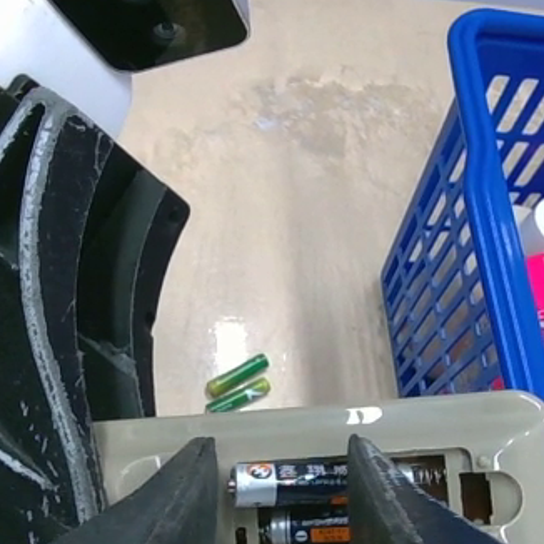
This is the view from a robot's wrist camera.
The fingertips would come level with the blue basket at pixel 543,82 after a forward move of 242 mm.
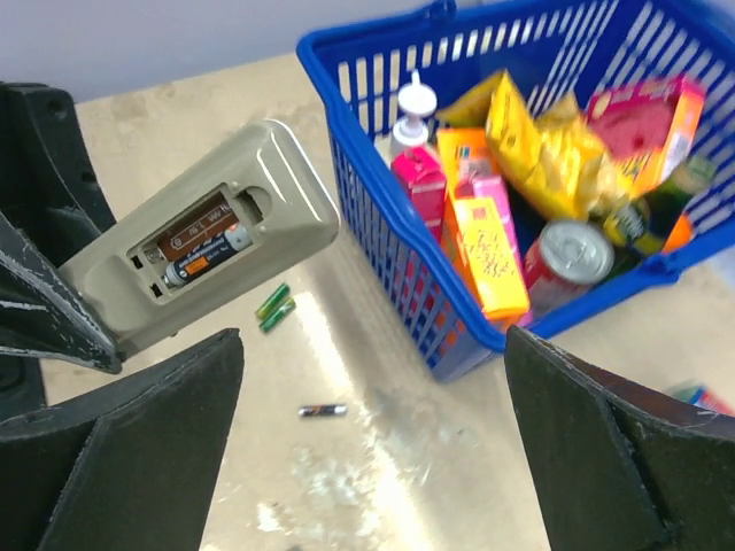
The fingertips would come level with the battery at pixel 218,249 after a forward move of 33 mm.
